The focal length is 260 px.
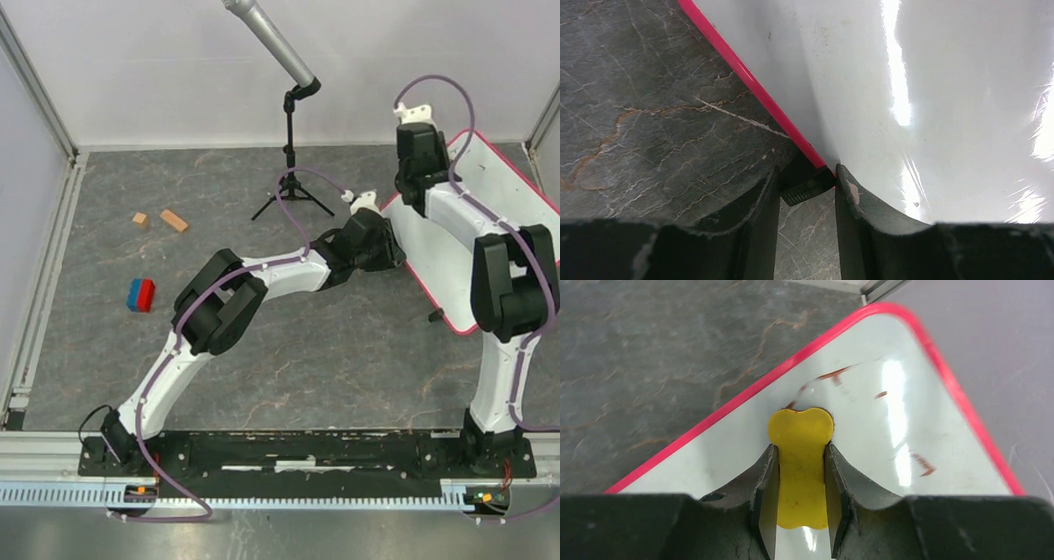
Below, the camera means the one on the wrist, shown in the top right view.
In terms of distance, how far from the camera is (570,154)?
0.339 feet

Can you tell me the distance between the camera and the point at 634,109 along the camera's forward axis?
115mm

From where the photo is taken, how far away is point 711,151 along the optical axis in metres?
0.136

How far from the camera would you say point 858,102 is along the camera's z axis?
160 millimetres

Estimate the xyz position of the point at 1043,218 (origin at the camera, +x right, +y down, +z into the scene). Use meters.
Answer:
(0.218, 0.072, 0.232)

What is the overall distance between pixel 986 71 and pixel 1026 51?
0.117ft

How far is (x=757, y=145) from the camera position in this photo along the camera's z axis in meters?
0.151

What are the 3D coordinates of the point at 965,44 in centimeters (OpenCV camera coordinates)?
(10.8, -6.6, 17.3)

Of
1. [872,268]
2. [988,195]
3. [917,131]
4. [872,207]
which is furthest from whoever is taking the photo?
[988,195]

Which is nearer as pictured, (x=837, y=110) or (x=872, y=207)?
(x=872, y=207)

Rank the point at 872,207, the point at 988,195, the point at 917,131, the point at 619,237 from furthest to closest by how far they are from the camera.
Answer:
the point at 988,195
the point at 917,131
the point at 872,207
the point at 619,237

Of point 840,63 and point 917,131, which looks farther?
point 917,131

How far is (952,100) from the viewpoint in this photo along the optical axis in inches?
7.08

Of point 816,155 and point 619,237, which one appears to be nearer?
point 619,237

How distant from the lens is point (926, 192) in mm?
192

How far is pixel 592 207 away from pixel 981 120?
0.240m

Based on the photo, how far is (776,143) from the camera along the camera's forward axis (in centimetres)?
15.8

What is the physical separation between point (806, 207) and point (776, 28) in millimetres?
112

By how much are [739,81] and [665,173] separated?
2.42 inches

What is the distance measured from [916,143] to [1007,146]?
0.089m

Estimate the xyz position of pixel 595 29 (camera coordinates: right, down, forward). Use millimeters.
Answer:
(-88, -46, 107)

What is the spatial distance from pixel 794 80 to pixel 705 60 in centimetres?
4.8

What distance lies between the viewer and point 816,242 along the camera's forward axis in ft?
0.584
